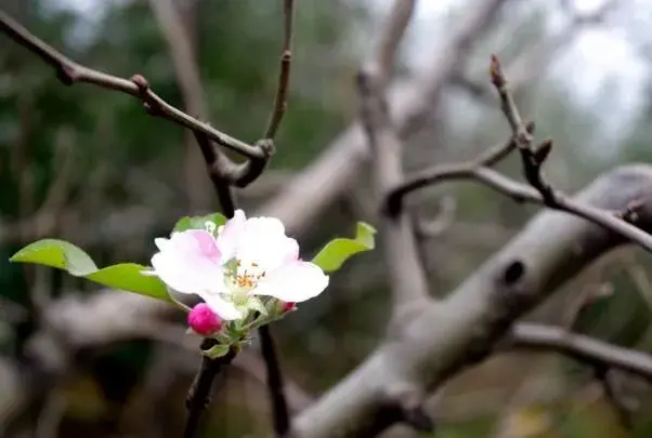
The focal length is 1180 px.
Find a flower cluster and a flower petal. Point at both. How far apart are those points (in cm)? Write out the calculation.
Flower cluster: pixel (237, 275), depth: about 28.0 cm
Flower petal: pixel (294, 282), depth: about 27.6 cm
Gap across the image: about 1.4 cm
Depth gap = 28.0 - 27.6 = 0.4 cm
Total distance = sqrt(gap across the image^2 + depth gap^2) = sqrt(1.4^2 + 0.4^2) = 1.5 cm
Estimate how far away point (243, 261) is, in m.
0.28
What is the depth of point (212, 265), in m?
0.27
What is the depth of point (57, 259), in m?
0.29
